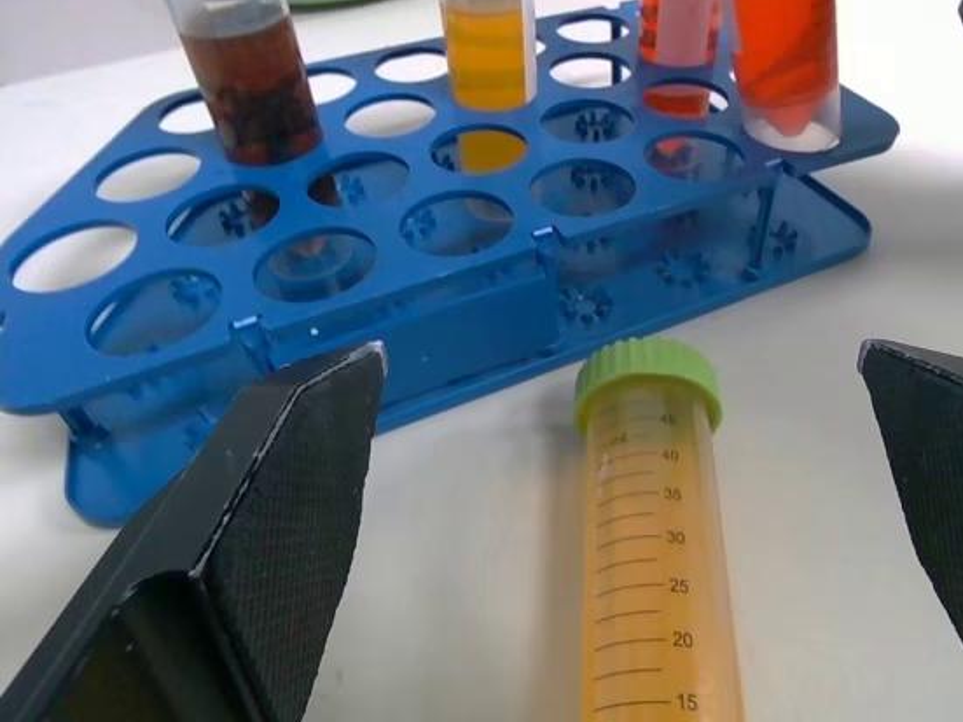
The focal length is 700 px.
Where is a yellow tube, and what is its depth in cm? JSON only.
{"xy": [658, 621], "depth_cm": 12.0}
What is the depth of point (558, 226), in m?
0.172
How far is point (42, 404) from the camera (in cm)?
13.8
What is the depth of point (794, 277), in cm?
21.8
